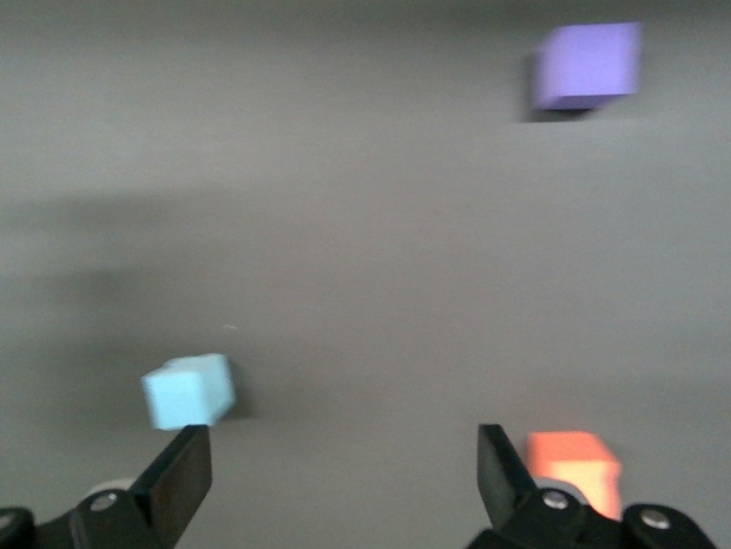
more distant of pixel (243,250) / pixel (14,510) = pixel (243,250)
pixel (505,69) z-depth = 46.8 centimetres
pixel (462,279) depth (from camera) = 50.2 centimetres
distance camera to pixel (684,123) = 46.3 centimetres
d(pixel (672,430), pixel (462,279)) = 29.5 centimetres
pixel (659,58) observed depth = 45.6 centimetres
est. distance pixel (505,69) to pixel (243,250) = 33.9 centimetres
